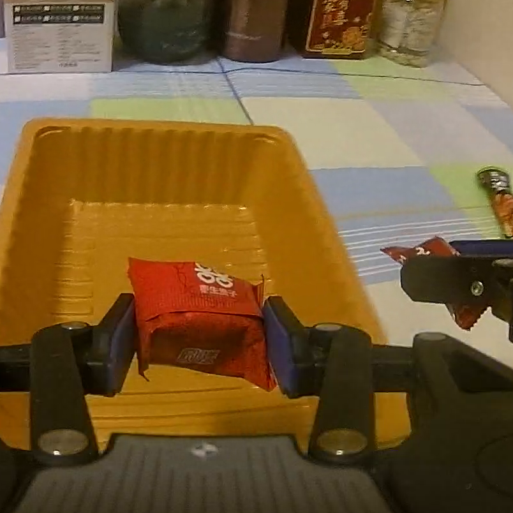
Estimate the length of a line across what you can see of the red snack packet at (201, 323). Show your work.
True size ≈ 3.3 cm
Opposite edges: (195, 369), (209, 268)
Size in pixels = √((209 - 195)² + (369 - 268)²) = 102 px
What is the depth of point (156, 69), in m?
0.589
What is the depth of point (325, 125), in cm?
52.3
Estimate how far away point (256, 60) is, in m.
0.634
